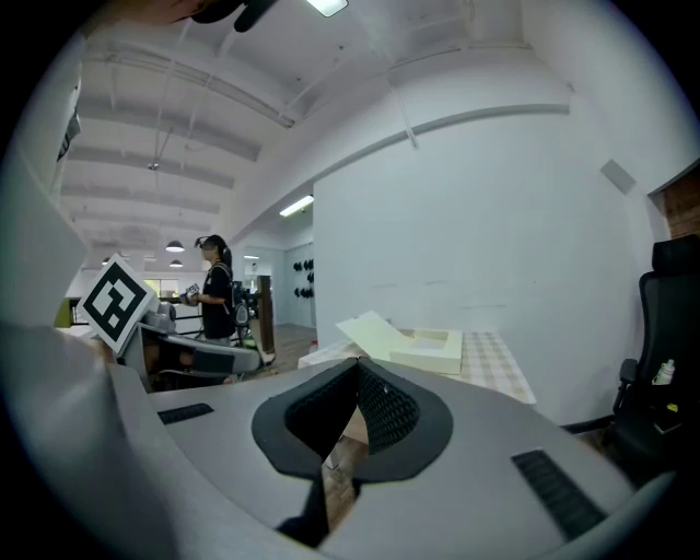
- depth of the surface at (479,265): 76.2 cm
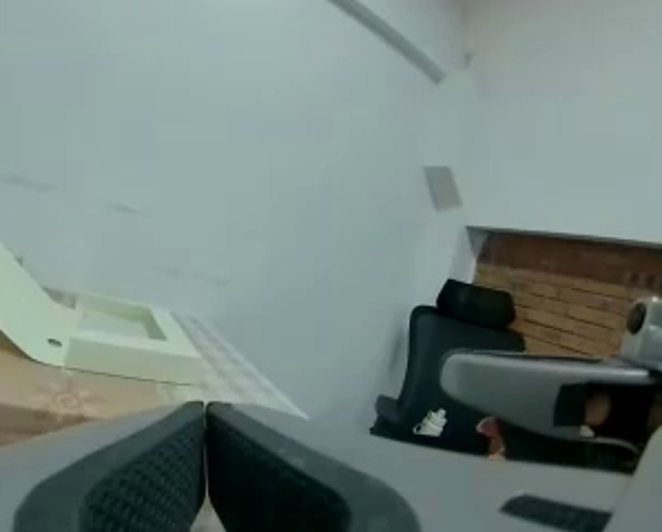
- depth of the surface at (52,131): 64.6 cm
